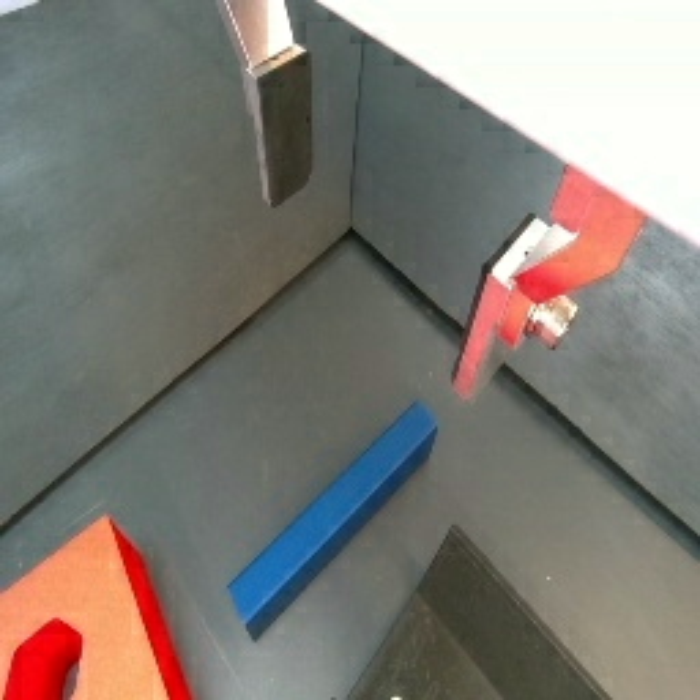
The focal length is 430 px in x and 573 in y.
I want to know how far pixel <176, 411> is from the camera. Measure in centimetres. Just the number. 32.6
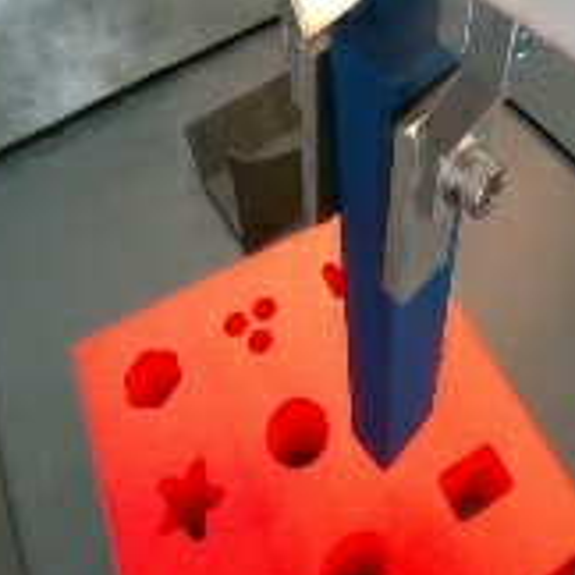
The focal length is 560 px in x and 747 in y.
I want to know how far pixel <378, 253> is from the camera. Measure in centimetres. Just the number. 14.7
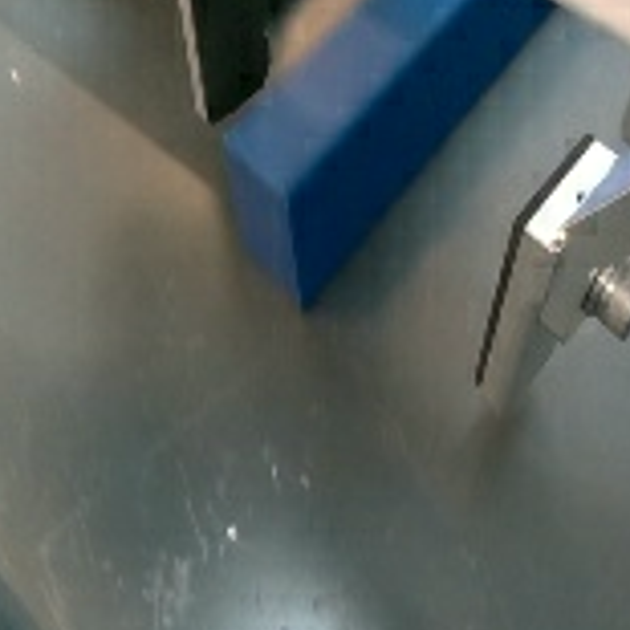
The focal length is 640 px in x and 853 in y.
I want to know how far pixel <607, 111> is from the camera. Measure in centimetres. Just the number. 17.3
